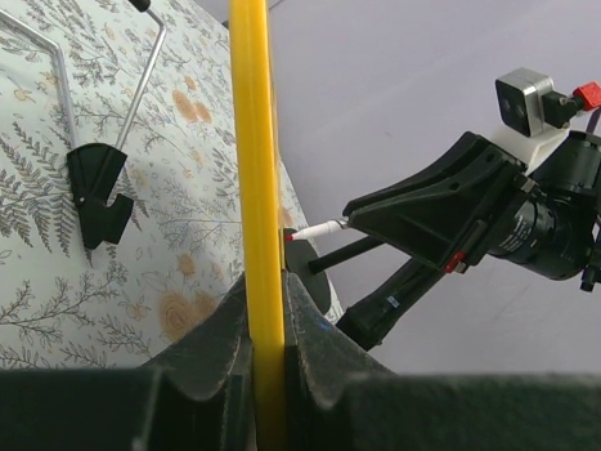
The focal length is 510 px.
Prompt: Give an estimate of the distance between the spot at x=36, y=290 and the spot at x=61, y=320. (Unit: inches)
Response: Approximately 0.8 inches.

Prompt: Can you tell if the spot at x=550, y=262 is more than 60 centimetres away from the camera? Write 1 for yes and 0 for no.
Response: 0

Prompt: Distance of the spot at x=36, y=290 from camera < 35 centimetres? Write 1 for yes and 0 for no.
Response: 1

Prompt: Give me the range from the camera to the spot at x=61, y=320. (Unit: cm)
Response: Approximately 27.4 centimetres.

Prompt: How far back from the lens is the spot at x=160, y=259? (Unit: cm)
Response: Approximately 38.2 centimetres.

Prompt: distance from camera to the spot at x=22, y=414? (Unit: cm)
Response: Approximately 3.1 centimetres.

